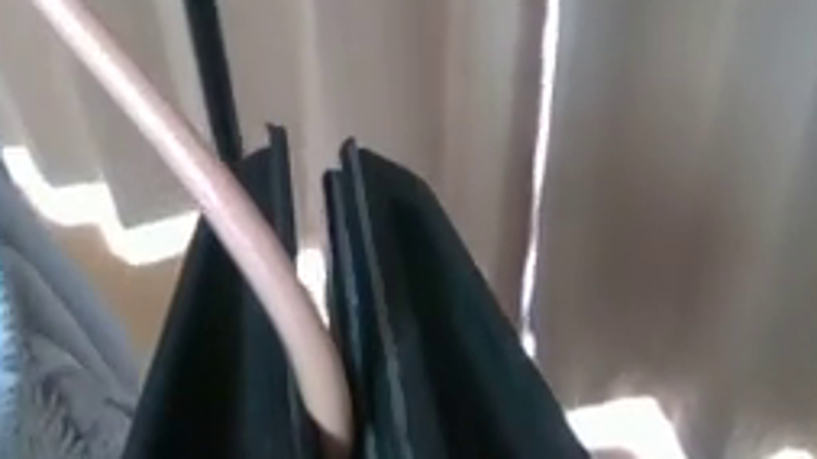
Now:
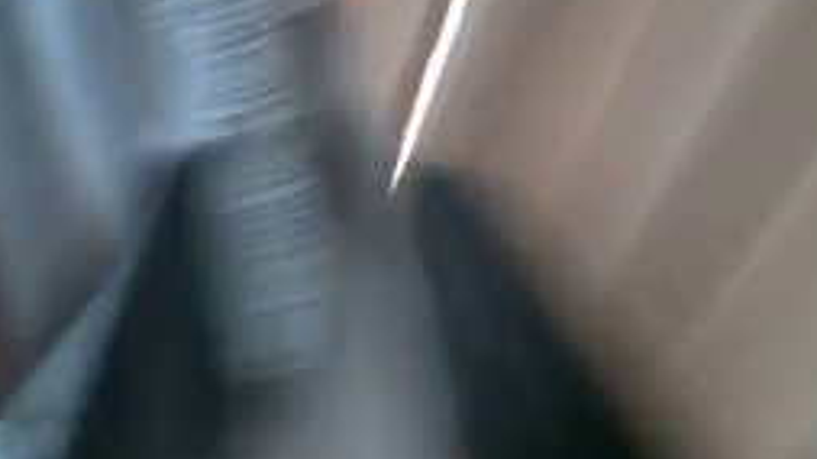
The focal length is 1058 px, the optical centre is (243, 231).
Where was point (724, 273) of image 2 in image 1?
out of view
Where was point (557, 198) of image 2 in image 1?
[714, 130]
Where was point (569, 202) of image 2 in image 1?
[728, 130]
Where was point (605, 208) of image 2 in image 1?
[766, 128]
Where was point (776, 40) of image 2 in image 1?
out of view
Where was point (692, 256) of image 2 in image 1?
out of view
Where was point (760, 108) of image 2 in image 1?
out of view
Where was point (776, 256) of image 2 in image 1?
out of view
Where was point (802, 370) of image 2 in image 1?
out of view
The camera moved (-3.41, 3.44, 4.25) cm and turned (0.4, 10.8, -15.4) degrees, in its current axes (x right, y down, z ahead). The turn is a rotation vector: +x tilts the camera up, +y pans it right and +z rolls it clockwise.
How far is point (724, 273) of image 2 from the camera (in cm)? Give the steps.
In image 1: out of view, so can't triangulate
Depth: about 81.1 cm
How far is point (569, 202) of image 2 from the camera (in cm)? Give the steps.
In image 1: (728, 130)
Lens distortion: small
Corrected for the turn = (728, 130) rotated by (-0.4, -10.8, 15.4) degrees = (513, 242)
Disparity in x = 513 - 569 = -56 px
Pixels from centre = 513 - 243 = 270 px
Depth = (focal length * move right - pixels from centre * move ahead) / disparity = (1058 * (-3.41) - 270 * 4.25) / (-56) = (-3607.78 - 1147.5) / (-56) = -4755.28 / (-56) = 84.9 cm
